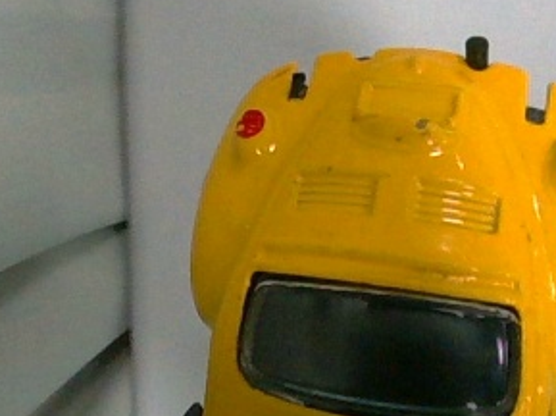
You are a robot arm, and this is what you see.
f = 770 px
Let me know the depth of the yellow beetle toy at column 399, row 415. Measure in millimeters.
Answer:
69 millimetres
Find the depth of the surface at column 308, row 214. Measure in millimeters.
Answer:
76 millimetres
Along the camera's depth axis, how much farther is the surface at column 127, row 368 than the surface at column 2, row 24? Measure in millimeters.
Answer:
73 millimetres
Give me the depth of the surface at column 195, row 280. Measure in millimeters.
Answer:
87 millimetres
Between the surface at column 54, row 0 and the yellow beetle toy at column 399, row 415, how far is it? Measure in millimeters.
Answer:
123 millimetres
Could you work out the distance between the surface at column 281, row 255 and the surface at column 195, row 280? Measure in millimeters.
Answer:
16 millimetres
